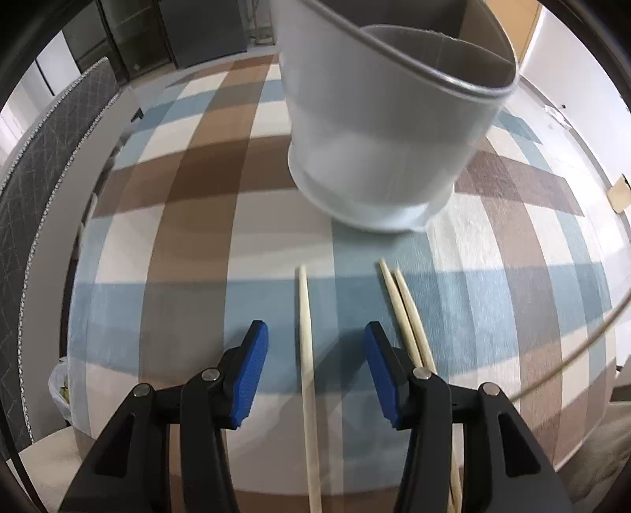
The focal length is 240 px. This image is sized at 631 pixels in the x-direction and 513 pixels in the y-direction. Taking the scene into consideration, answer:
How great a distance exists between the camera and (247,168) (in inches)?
6.57

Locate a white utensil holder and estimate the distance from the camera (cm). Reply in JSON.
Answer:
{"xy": [378, 130], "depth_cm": 7.3}

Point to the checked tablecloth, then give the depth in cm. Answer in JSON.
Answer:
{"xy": [189, 220], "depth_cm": 15.1}

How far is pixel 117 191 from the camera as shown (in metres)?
0.167

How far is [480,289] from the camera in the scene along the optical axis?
0.131m

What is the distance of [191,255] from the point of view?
0.463 feet

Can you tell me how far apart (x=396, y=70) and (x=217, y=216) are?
13.8cm

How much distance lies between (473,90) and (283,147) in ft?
0.499

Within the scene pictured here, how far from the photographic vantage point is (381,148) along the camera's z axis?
0.081 metres

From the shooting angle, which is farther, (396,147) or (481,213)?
(481,213)

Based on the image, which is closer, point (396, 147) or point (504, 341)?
point (396, 147)

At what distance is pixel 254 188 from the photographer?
0.523ft

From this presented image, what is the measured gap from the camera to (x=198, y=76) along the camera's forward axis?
9.87 inches

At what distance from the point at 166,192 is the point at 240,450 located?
189 millimetres

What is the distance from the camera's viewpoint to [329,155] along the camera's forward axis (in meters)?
0.098

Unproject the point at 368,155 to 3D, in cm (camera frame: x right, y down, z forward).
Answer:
(2.1, -4.5, 8.7)

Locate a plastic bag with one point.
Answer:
(65, 387)

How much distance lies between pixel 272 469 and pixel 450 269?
0.517ft

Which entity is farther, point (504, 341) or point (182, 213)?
point (182, 213)

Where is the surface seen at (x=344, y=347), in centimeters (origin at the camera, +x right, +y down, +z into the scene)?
(1.5, 4.1, 12.2)
